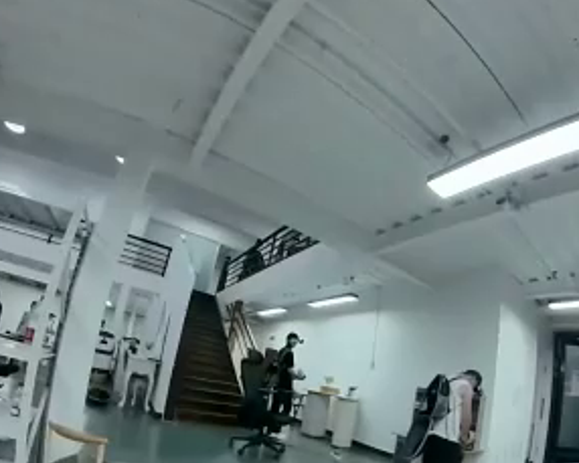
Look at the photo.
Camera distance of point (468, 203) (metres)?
It's roughly 2.323 metres from the lens.
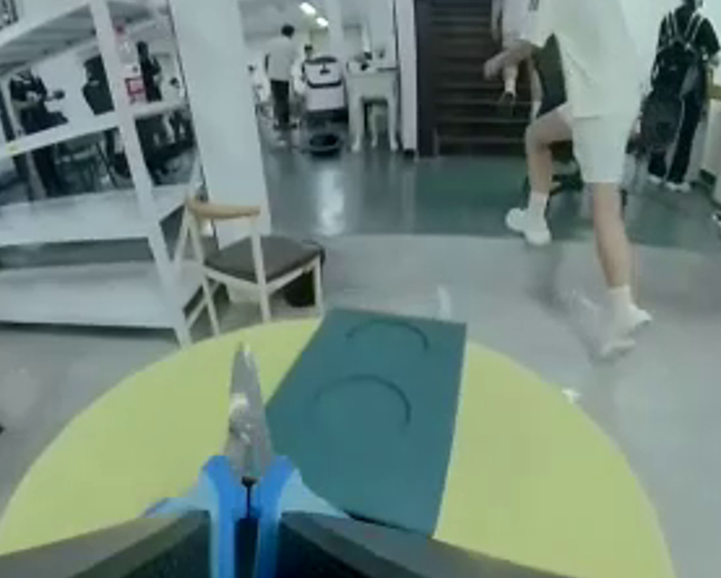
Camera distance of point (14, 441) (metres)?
It's roughly 1.017 metres from the lens.
